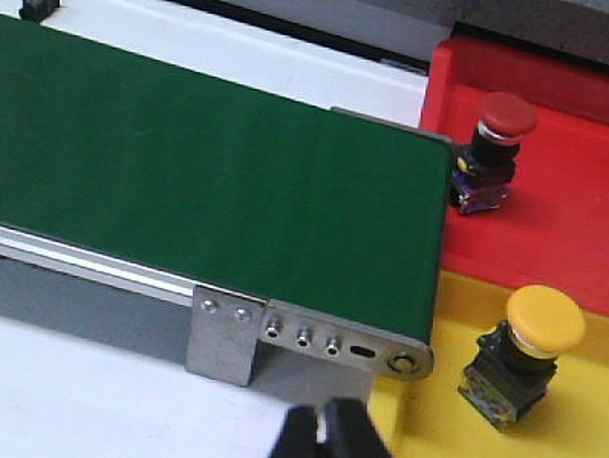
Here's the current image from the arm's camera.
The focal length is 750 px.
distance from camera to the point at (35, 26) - 45 cm
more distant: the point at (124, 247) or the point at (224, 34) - the point at (224, 34)
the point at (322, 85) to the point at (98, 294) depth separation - 17 cm
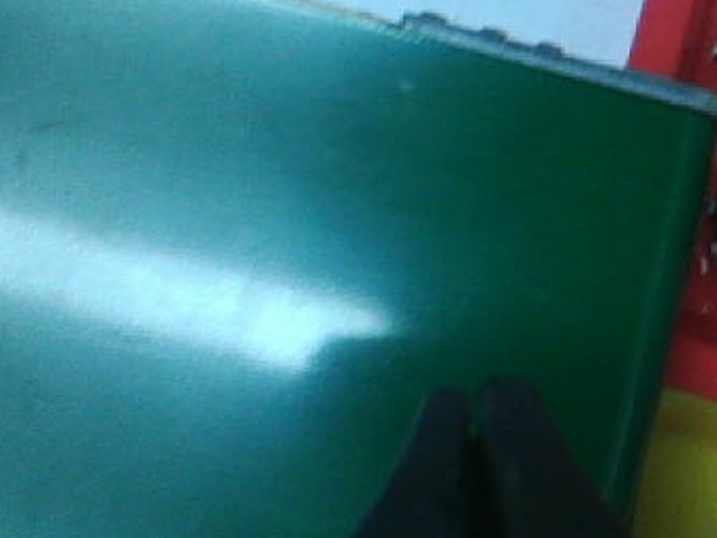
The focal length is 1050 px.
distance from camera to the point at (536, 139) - 23 cm
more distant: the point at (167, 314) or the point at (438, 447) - the point at (167, 314)
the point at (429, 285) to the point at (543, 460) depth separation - 14 cm
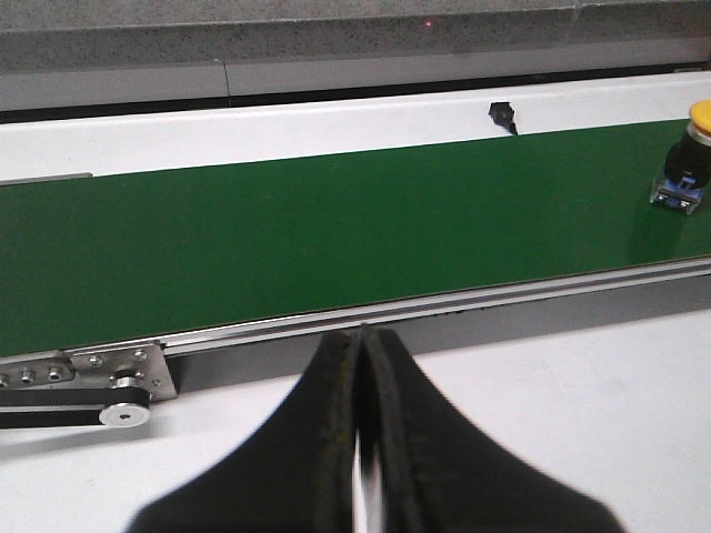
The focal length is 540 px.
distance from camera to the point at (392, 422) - 8 cm
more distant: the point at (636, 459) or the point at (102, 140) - the point at (102, 140)
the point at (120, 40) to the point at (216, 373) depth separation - 13 cm
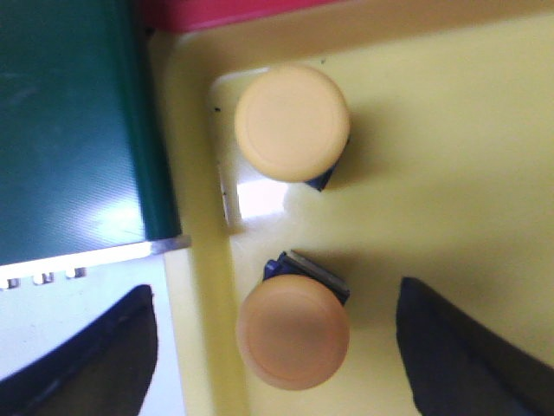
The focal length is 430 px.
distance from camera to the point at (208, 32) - 19 cm
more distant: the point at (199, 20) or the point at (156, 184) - the point at (199, 20)
